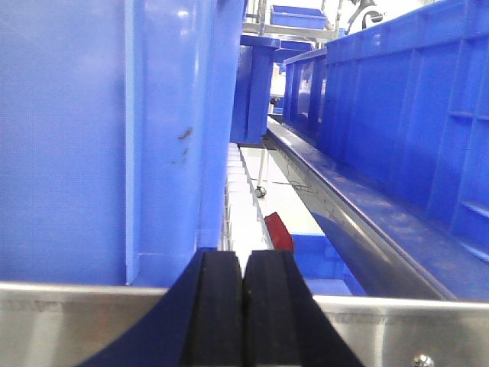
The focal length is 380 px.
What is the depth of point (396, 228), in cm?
28.3
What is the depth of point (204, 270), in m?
0.097
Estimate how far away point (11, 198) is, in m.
0.184
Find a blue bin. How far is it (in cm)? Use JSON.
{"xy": [257, 51], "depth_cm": 60.2}
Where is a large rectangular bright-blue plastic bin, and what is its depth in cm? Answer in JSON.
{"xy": [394, 101], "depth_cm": 34.2}
